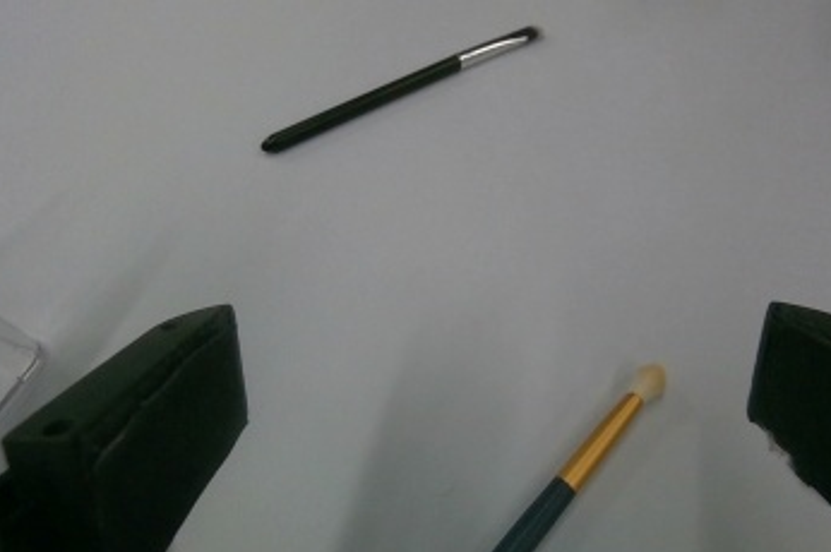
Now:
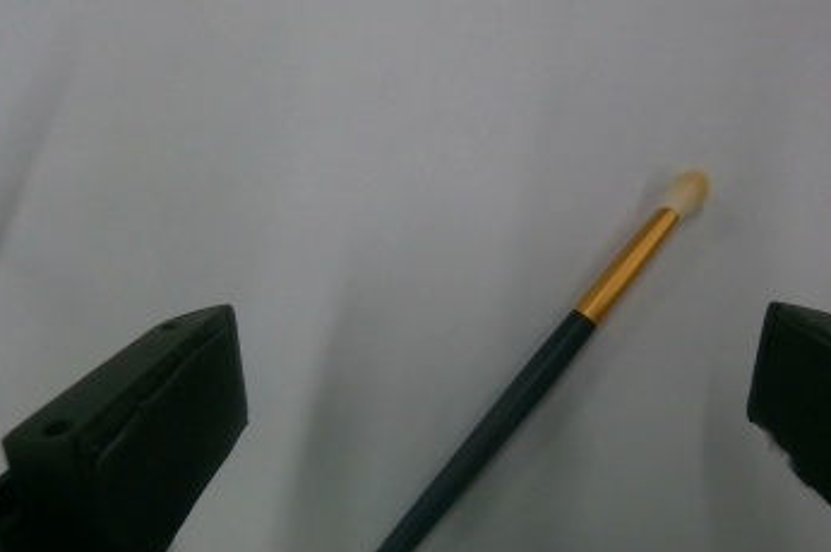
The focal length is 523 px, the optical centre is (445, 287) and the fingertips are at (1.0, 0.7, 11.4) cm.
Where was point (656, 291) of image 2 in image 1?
[629, 465]
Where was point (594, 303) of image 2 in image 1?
[573, 471]
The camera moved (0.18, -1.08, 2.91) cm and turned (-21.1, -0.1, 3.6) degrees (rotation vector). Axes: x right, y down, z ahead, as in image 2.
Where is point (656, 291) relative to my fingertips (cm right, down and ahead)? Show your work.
Match in image 1: (629, 465)
Lens distortion: small
With the camera's turn undone = (629, 465) rotated by (21.1, 0.1, -3.6) degrees = (625, 255)
Shift in y = 255 - 291 = -36 px
Pixels from centre = 255 - 287 = -32 px
Depth = (focal length * move down - pixels from centre * move ahead) / shift = (523 * (-1.08) - (-32) * 2.91) / (-36) = (-564.84 - (-93.12)) / (-36) = -471.72 / (-36) = 13.1 cm
Right of the camera = (x - centre x) * depth / focal length = (656 - 445) * 13.1 / 523 = 5.3 cm
Down from the camera = (y - centre y) * depth / focal length = (291 - 287) * 13.1 / 523 = 0.1 cm
Offset = (right, down, depth) - fingertips = (5.3, 0.1, 13.1) - (1.0, 0.7, 11.4) = (4.3, -0.6, 1.7) cm
Between the fingers? no
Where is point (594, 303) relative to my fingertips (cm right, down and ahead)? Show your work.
Match in image 1: (573, 471)
Lens distortion: small
With the camera's turn undone = (573, 471) rotated by (21.1, 0.1, -3.6) degrees = (572, 264)
Shift in y = 264 - 303 = -39 px
Pixels from centre = 264 - 287 = -23 px
Depth = (focal length * move down - pixels from centre * move ahead) / shift = (523 * (-1.08) - (-23) * 2.91) / (-39) = (-564.84 - (-66.93)) / (-39) = -497.91 / (-39) = 12.8 cm
Right of the camera = (x - centre x) * depth / focal length = (594 - 445) * 12.8 / 523 = 3.6 cm
Down from the camera = (y - centre y) * depth / focal length = (303 - 287) * 12.8 / 523 = 0.4 cm
Offset = (right, down, depth) - fingertips = (3.6, 0.4, 12.8) - (1.0, 0.7, 11.4) = (2.6, -0.3, 1.4) cm
Between the fingers? maybe
